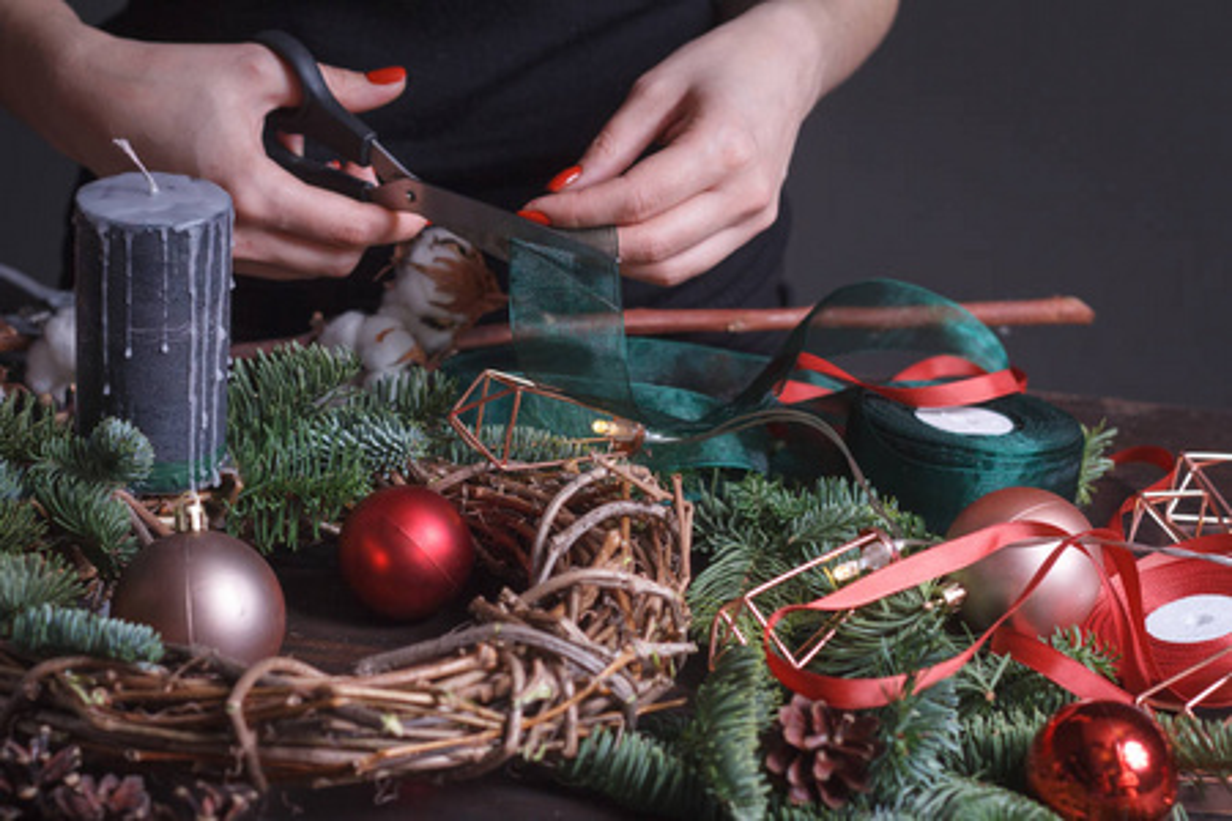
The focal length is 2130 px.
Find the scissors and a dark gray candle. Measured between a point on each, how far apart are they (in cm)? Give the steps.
Scissors: pixel (398, 176), depth ≈ 103.3 cm
Dark gray candle: pixel (157, 318), depth ≈ 85.3 cm
Offset across the image ≈ 11.0 cm
Depth offset = 103.3 − 85.3 = 18.0 cm
Distance = √(offset across the image² + depth offset²) = √(11.0² + 18.0²) = 21.1 cm
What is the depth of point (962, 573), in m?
0.874
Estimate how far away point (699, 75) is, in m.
1.151
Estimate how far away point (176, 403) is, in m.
0.871
